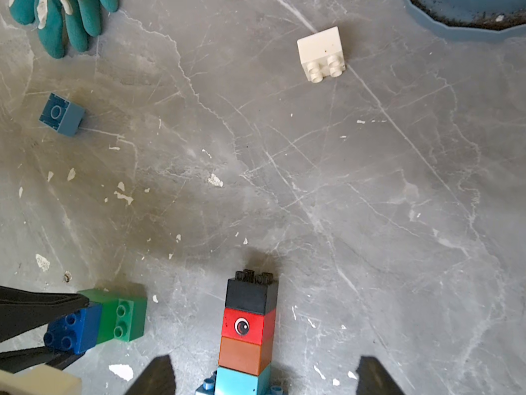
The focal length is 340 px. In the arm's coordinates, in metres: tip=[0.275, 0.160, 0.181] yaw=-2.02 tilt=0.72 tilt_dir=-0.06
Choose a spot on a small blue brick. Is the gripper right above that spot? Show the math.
Small blue brick: at (61, 114)
Where the gripper would land: (331, 299)
Gap right in the image ~ -0.266 m
Gap up in the image ~ 0.159 m
Image right, in the arm's axes = (cos(yaw), sin(yaw)) = (cos(-2.02), sin(-2.02)) = (-0.434, -0.901)
Image up, in the arm's axes = (-sin(yaw), cos(yaw)) = (0.901, -0.434)
Move = gap right * image right + gap up * image up = -0.266 * (-0.434, -0.901) + 0.159 * (0.901, -0.434) = (0.259, 0.171) m
New position = tip + move = (0.275, 0.160) + (0.259, 0.171) = (0.534, 0.331) m
Distance to move = sqrt(0.259**2 + 0.171**2) = 0.310 m
Lined up (within 0.02 m)? 0.310 >= 0.02, so no
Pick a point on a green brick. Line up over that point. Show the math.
Green brick: at (125, 318)
Where the gripper would land: (331, 299)
Gap right in the image ~ -0.168 m
Gap up in the image ~ -0.020 m
Image right, in the arm's axes = (cos(yaw), sin(yaw)) = (cos(-2.02), sin(-2.02)) = (-0.434, -0.901)
Image up, in the arm's axes = (-sin(yaw), cos(yaw)) = (0.901, -0.434)
Move = gap right * image right + gap up * image up = -0.168 * (-0.434, -0.901) + (-0.020) * (0.901, -0.434) = (0.055, 0.160) m
New position = tip + move = (0.275, 0.160) + (0.055, 0.160) = (0.330, 0.320) m
Distance to move = sqrt(0.055**2 + 0.160**2) = 0.169 m
Already lined up (within 0.02 m)? 0.169 >= 0.02, so no
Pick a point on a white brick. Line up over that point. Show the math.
White brick: at (322, 53)
Where the gripper would land: (331, 299)
Gap right in the image ~ 0.003 m
Gap up in the image ~ 0.171 m
Image right, in the arm's axes = (cos(yaw), sin(yaw)) = (cos(-2.02), sin(-2.02)) = (-0.434, -0.901)
Image up, in the arm's axes = (-sin(yaw), cos(yaw)) = (0.901, -0.434)
Move = gap right * image right + gap up * image up = 0.003 * (-0.434, -0.901) + 0.171 * (0.901, -0.434) = (0.153, -0.077) m
New position = tip + move = (0.275, 0.160) + (0.153, -0.077) = (0.428, 0.083) m
Distance to move = sqrt(0.153**2 + (-0.077)**2) = 0.171 m
Already lined up (within 0.02 m)? 0.171 >= 0.02, so no
